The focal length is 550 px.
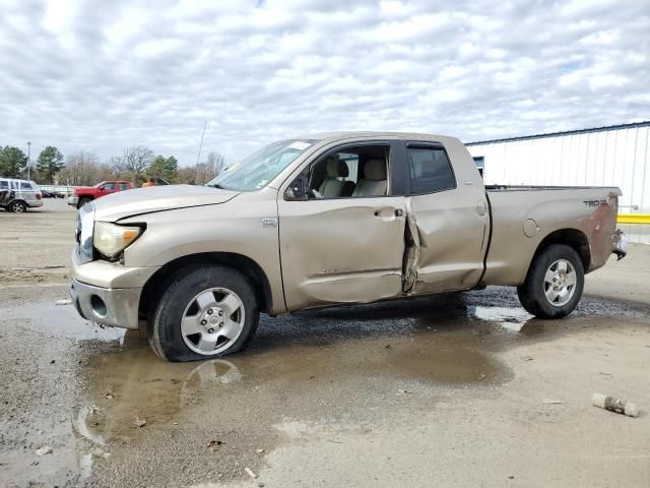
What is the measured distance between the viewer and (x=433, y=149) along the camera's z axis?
18.0 ft

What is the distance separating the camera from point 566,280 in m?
6.15

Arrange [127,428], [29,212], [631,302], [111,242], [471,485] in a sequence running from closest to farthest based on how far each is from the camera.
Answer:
[471,485] < [127,428] < [111,242] < [631,302] < [29,212]

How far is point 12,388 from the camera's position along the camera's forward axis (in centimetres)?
382

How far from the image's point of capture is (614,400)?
366 centimetres

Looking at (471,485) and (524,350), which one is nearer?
(471,485)

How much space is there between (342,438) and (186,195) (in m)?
2.30

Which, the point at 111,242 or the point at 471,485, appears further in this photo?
the point at 111,242

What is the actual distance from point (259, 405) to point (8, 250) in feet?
31.9

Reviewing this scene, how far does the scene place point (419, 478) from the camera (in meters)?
2.79

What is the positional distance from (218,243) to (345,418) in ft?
5.45

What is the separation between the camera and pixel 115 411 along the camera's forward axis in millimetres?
3520

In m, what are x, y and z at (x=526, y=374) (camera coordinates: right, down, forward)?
(1.60, 1.03, 4.37)

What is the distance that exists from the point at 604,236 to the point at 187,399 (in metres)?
5.00

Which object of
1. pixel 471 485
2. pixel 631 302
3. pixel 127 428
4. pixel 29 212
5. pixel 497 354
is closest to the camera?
pixel 471 485

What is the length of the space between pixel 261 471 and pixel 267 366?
163 centimetres

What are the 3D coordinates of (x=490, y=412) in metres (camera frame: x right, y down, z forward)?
(1.08, 1.10, 3.61)

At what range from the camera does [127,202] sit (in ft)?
14.0

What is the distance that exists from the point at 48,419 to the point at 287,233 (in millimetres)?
2154

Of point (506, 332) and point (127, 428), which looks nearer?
point (127, 428)

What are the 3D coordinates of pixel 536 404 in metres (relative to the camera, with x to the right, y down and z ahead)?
(1.45, 1.09, 3.77)

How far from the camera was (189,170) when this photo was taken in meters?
12.6

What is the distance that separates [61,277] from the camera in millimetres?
8250
